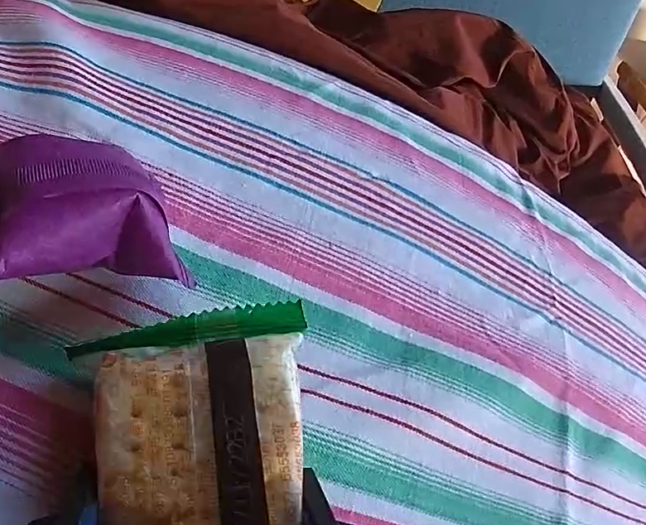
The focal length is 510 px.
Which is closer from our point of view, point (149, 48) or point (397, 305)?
point (397, 305)

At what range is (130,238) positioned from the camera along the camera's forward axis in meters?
0.12

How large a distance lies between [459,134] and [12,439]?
289 millimetres

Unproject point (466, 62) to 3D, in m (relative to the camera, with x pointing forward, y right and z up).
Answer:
(0.385, 0.124, 0.164)

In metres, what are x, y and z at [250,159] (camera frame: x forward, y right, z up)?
(0.197, -0.027, 0.041)

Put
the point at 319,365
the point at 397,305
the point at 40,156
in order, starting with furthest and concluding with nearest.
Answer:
1. the point at 397,305
2. the point at 319,365
3. the point at 40,156

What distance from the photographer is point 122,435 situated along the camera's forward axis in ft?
0.32

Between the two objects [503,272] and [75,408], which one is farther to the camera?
[503,272]

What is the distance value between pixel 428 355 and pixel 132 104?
147 millimetres

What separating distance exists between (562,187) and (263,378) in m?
0.46

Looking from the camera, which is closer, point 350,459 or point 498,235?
point 350,459

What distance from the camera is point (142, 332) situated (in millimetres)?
111

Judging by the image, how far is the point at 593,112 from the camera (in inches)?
20.16

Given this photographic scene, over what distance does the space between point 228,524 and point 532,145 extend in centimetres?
44.6

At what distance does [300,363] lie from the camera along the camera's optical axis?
0.15m

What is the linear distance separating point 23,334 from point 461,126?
0.915ft

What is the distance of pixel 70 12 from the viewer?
220 millimetres

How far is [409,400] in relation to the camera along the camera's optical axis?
158 millimetres

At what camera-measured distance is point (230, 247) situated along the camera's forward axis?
16.5 cm

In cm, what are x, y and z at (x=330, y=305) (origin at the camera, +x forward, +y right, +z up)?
(16.8, 0.2, -1.4)

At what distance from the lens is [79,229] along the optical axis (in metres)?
0.11

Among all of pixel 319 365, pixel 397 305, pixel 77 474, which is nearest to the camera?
pixel 77 474

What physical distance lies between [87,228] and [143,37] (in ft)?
0.51
